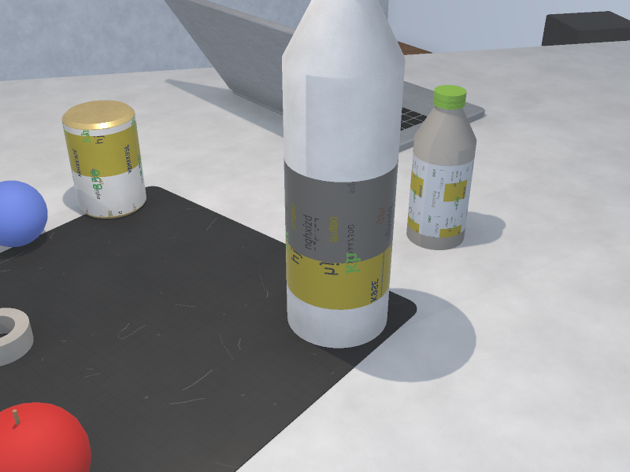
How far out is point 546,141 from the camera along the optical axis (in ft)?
3.156

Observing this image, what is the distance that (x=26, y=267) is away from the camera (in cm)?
70.0

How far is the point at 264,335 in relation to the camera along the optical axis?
0.614 meters

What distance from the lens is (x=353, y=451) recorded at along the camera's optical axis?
0.508 m

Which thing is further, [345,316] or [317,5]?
[345,316]

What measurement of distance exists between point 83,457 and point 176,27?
3127mm

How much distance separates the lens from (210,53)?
102.7 centimetres

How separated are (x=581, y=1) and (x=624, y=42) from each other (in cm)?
204.9

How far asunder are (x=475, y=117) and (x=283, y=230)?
1.294ft

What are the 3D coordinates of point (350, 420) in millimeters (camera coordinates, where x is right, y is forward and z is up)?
(26, 533, -136)

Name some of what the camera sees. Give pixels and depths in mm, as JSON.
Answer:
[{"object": "can", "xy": [105, 158], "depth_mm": 741}, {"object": "ball", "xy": [20, 213], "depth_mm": 696}]

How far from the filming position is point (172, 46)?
336.1 cm

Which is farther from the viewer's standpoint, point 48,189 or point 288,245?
point 48,189

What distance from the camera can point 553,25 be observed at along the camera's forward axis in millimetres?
2609

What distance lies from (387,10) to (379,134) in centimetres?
384.2

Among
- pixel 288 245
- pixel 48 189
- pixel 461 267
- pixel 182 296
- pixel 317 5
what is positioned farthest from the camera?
pixel 48 189

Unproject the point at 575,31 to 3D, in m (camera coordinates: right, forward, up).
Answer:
(0.892, 2.475, 0.700)

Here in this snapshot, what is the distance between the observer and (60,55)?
3.046m
